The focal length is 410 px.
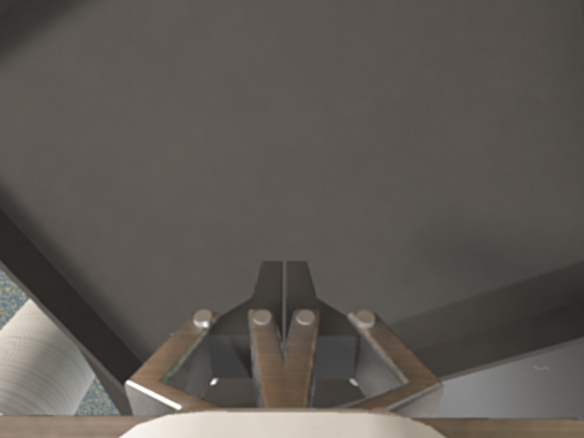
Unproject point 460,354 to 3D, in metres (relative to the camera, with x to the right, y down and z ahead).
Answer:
(0.094, 0.076, 0.234)

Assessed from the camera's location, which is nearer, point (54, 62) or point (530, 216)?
point (54, 62)

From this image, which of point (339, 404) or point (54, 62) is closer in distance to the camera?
point (54, 62)

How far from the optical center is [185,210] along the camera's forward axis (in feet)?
0.686

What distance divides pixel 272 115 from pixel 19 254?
0.153 m

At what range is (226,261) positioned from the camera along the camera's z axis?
0.224 metres

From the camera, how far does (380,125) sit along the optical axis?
7.25 inches

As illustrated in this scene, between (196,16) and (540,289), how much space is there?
0.218 m

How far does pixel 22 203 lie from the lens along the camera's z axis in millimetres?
211

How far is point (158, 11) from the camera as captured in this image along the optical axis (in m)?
0.165

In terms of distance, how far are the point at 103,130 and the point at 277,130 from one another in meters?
0.082

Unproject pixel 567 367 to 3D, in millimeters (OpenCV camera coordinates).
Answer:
(167, 90, 256)

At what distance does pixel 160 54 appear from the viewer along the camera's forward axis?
17.3cm

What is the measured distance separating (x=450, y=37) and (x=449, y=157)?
0.170 feet

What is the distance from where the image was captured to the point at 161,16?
0.543 ft

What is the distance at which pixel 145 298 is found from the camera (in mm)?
238

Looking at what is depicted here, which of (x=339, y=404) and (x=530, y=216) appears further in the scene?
(x=339, y=404)
